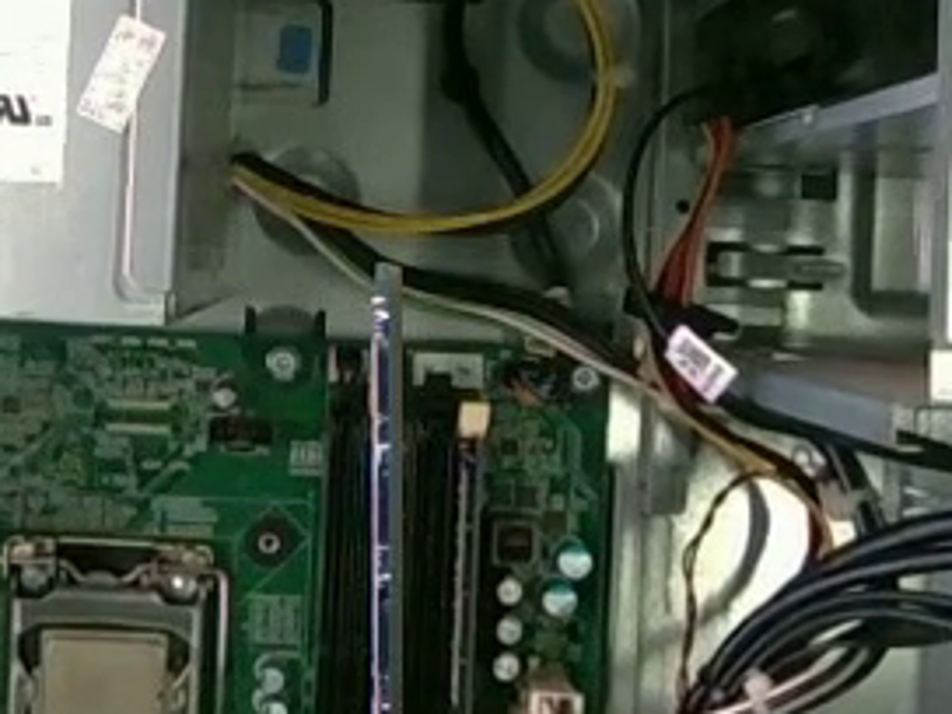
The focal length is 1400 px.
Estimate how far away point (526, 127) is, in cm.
34.4
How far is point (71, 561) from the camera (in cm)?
33.1
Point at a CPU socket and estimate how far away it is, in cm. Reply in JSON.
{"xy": [113, 666], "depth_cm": 32.8}
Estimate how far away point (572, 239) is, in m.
0.341
